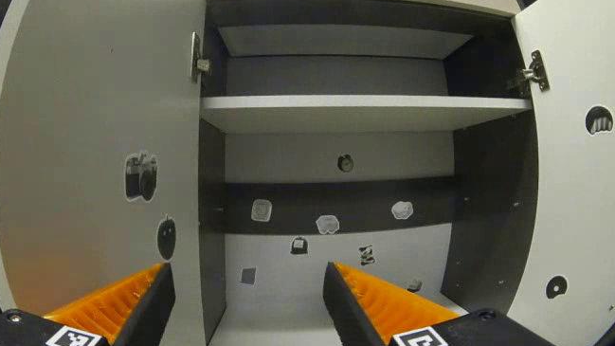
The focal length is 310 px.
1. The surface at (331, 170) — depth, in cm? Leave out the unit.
66.7
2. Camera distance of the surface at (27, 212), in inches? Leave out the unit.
3.0
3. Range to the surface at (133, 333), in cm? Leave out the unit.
8.0
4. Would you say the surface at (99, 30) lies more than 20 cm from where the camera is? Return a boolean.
false
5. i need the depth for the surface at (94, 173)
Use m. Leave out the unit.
0.126
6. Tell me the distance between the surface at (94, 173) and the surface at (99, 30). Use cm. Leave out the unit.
8.8
